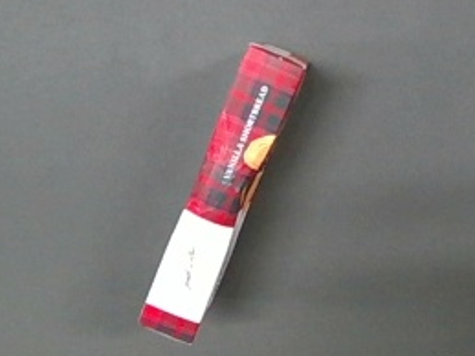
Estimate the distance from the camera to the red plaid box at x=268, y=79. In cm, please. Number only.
47.5
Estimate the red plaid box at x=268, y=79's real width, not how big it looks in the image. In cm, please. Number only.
3.9
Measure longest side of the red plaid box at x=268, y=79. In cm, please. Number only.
21.4
